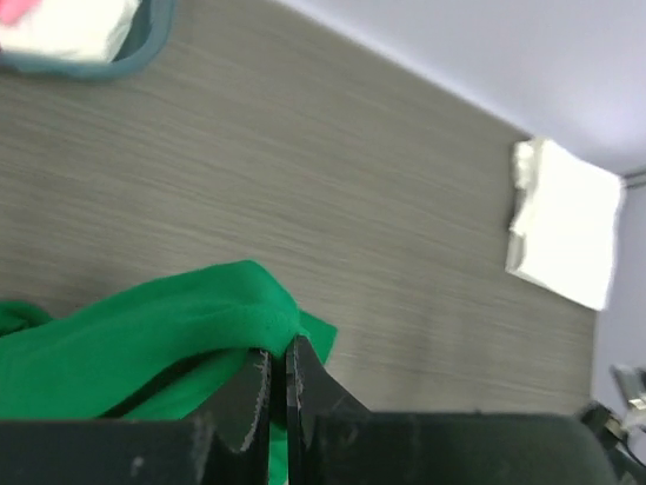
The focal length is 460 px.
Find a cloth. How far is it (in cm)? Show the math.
Position in the image: (564, 228)
Edge pixels: (553, 290), (571, 155)
Size in pixels = sqrt((571 - 553)^2 + (290 - 155)^2) = 136 px
Physical size ≈ 23.2 cm
Depth = focal length * physical size / size in pixels = 460 * 23.2 / 136 = 78.5 cm
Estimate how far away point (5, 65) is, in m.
0.450
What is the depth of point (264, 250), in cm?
55.2
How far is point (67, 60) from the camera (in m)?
0.429
